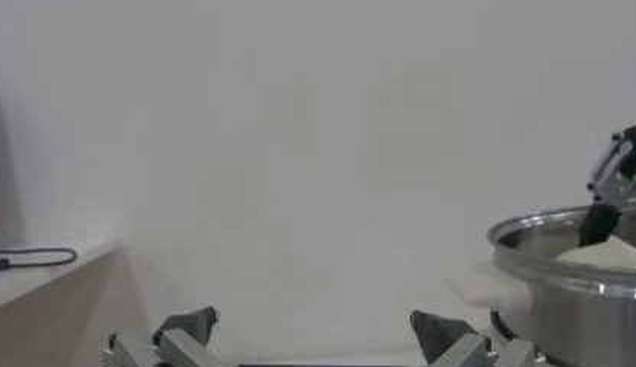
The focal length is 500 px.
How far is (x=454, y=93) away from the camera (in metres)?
0.716

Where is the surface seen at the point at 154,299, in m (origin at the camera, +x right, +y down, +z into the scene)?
(-0.253, 0.178, 0.756)

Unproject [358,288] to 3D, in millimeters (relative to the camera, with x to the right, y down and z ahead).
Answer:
(59, 154, 737)

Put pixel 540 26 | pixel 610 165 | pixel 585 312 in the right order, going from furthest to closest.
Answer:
pixel 540 26 → pixel 610 165 → pixel 585 312

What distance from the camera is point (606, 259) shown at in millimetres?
458

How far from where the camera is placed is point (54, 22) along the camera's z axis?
2.448 feet

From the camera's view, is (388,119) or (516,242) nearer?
(516,242)

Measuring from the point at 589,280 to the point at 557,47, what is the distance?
0.485 meters

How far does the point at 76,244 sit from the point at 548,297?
0.673m

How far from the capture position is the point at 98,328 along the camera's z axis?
2.508ft

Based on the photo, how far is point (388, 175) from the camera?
2.385ft

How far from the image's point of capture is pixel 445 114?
718 mm

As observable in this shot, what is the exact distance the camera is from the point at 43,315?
30.20 inches

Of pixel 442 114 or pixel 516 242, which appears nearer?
pixel 516 242

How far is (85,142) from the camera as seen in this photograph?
75.0cm

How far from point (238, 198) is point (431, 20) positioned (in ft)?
1.230

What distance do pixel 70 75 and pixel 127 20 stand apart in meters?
0.121

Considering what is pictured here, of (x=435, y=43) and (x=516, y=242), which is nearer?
(x=516, y=242)

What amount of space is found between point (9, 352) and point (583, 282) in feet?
2.726

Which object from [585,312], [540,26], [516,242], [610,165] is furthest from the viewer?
[540,26]

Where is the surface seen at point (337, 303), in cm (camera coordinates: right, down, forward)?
(2.8, 17.8, 74.1)

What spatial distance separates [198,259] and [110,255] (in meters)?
0.140

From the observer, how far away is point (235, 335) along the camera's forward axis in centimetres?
75.2
